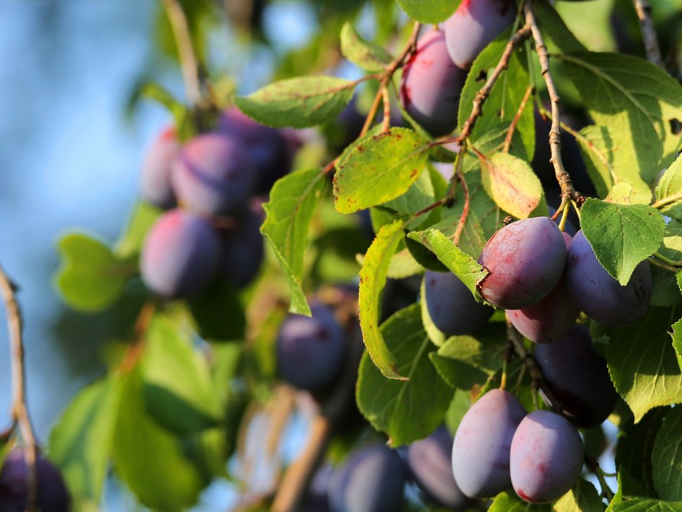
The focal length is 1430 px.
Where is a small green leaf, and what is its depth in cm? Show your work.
Pixel: (374, 296)
Edge pixels: (379, 370), (383, 226)
Size in the image = sqrt((383 - 379)**2 + (370 - 226)**2) = 144 px
True size ~ 6.3 cm
Depth = focal length * true size / size in the image = 1430 * 6.3 / 144 = 62.6 cm
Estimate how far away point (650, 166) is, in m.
0.681
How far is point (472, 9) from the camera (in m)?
0.712
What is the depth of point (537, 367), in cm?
66.2
